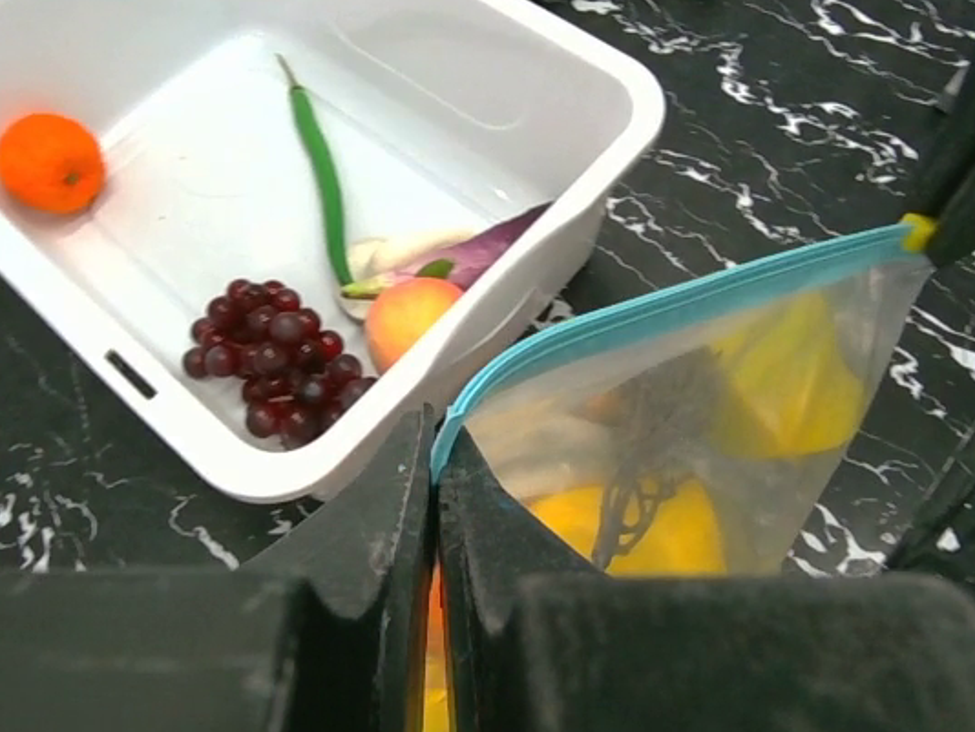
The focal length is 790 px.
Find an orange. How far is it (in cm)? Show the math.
Position in the image: (52, 172)
Endpoints: (50, 114), (50, 212)
Apparent span = 212 − 114 = 98 px
Physical span ≈ 7.2 cm
Distance from the camera = focal length × physical span ÷ apparent span = 790 × 7.2 ÷ 98 = 58.0 cm
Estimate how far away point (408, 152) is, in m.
0.60
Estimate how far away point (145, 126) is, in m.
0.64
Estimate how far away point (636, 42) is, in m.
0.64
